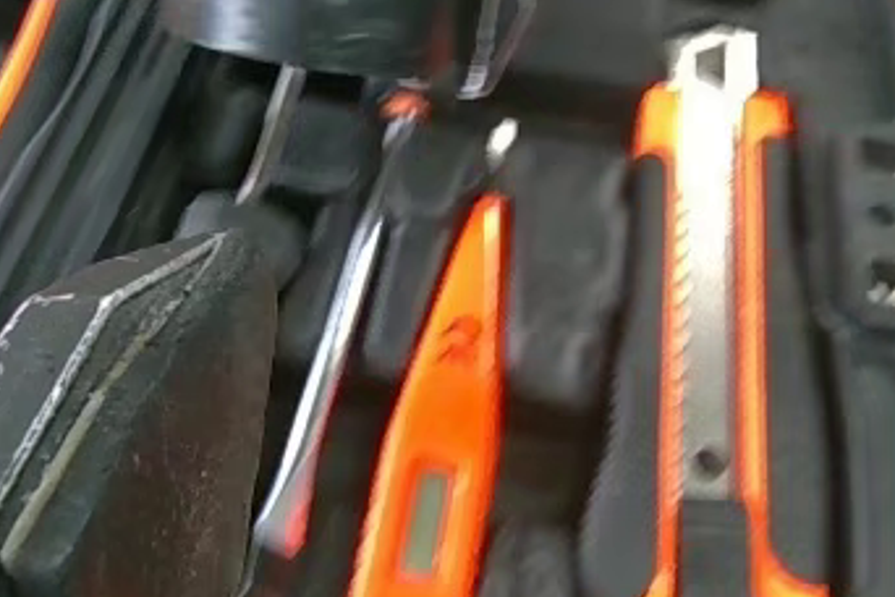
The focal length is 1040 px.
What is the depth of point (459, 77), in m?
0.173
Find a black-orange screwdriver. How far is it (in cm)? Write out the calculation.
Position in the image: (705, 540)
Endpoints: (611, 424), (824, 451)
Size in pixels = sqrt((824 - 611)**2 + (451 - 424)**2) = 215 px
Actual size ~ 3.3 cm
Depth = focal length * actual size / size in pixels = 1040 * 3.3 / 215 = 16.0 cm
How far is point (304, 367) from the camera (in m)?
0.166
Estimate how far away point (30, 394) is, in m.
0.064
